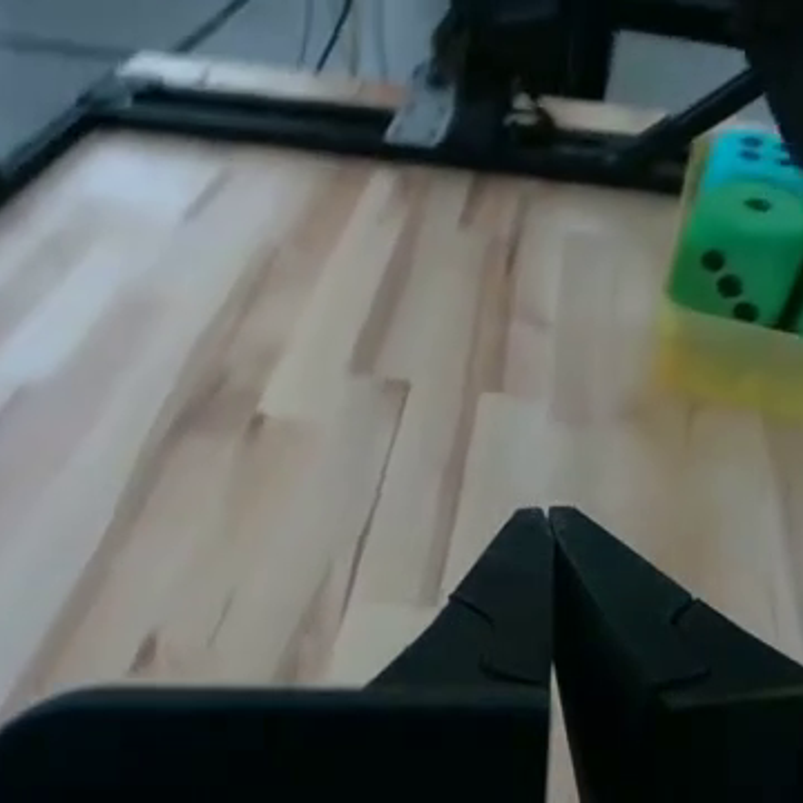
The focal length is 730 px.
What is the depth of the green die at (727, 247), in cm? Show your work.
True size: about 8.0 cm
Opposite edges: (680, 235), (801, 266)
Apparent size = sqrt((801 - 680)^2 + (266 - 235)^2) = 125 px
Distance = focal length * true size / apparent size = 730 * 8.0 / 125 = 46.7 cm
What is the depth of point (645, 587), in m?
0.078
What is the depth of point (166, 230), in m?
0.563
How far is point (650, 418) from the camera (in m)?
0.452
